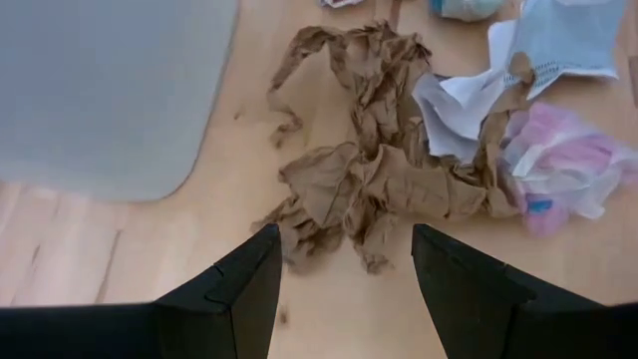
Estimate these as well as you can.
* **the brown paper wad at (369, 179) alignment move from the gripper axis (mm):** right: 13, up: 4
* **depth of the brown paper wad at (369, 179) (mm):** 156
